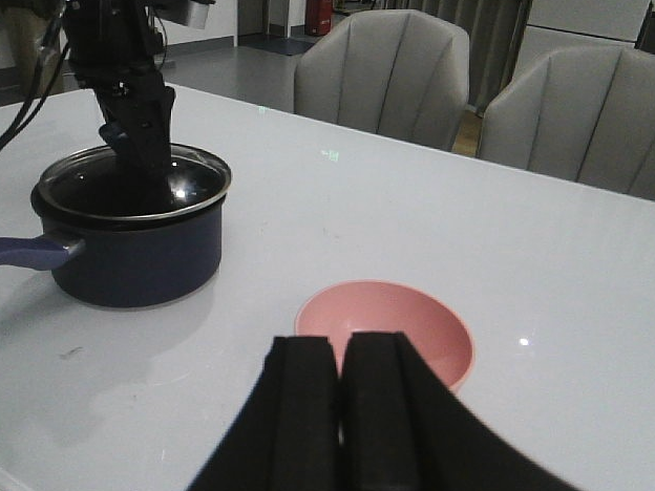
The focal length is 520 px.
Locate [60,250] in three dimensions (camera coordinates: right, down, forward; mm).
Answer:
(-211, 4, 411)

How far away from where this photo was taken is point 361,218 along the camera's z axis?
0.674m

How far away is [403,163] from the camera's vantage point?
2.811 feet

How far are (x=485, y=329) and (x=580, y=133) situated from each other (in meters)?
0.922

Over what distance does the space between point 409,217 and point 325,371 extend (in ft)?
1.994

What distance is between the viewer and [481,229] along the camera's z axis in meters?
0.680

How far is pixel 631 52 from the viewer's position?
1.190 metres

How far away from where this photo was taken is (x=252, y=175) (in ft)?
2.486

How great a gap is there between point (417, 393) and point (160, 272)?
40.8 centimetres

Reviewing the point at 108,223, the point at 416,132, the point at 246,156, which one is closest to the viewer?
the point at 108,223

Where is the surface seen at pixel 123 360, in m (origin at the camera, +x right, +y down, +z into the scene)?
(-0.164, 0.092, 0.420)

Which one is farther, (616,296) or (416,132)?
(416,132)

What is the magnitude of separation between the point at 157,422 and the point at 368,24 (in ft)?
4.167

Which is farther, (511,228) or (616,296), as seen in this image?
(511,228)

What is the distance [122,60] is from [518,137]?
1.029 metres

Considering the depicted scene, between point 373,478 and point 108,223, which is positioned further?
point 108,223

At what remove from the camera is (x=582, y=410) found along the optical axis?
423 millimetres

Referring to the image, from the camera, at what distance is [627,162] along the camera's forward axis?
117.5cm

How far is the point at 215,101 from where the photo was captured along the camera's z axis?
3.465ft

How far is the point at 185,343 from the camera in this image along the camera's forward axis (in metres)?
0.442

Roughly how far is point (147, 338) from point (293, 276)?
6.37 inches

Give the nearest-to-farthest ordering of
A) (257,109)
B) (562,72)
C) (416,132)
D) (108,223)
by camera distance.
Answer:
1. (108,223)
2. (257,109)
3. (562,72)
4. (416,132)

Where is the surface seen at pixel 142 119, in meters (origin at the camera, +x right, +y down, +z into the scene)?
(-0.157, -0.107, 0.437)
